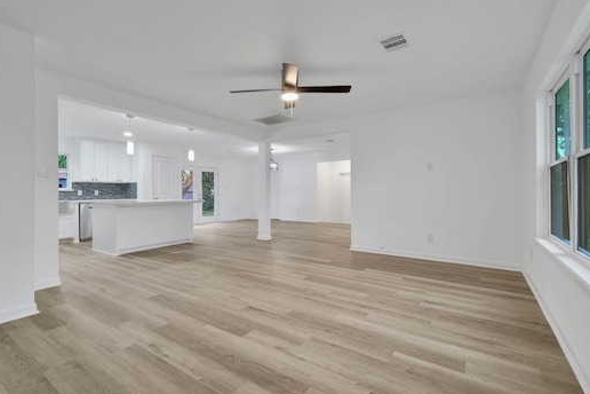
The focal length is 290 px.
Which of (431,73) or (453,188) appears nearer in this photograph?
(431,73)

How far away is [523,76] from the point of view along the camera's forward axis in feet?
12.6

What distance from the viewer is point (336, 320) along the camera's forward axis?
8.54 feet

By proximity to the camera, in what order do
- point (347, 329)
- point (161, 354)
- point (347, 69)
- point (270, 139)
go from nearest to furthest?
point (161, 354) < point (347, 329) < point (347, 69) < point (270, 139)

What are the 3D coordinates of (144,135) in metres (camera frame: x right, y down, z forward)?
(-3.89, -1.58, 7.29)

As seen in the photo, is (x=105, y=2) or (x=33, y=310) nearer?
(x=105, y=2)

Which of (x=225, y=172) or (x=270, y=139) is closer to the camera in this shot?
(x=270, y=139)

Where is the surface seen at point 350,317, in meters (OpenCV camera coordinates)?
(0.47, 1.05, 2.66)

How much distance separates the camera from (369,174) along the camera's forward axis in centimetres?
554

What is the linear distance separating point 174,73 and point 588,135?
390 centimetres

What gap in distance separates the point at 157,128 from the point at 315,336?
19.6 feet

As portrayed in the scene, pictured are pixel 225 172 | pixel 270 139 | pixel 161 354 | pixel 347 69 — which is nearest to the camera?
pixel 161 354

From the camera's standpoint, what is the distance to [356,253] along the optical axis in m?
5.45

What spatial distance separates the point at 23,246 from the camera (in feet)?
8.28

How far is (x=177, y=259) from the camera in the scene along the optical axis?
479cm

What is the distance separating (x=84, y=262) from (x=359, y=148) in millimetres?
5066

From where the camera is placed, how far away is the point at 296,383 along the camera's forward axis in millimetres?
1746

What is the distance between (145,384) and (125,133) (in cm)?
627

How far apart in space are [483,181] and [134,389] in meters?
4.89

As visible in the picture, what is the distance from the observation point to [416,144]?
5.07m

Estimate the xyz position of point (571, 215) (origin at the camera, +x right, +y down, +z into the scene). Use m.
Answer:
(2.11, 0.14, 2.42)

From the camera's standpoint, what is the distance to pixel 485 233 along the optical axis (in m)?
4.58

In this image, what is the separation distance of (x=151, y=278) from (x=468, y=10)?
4.29m
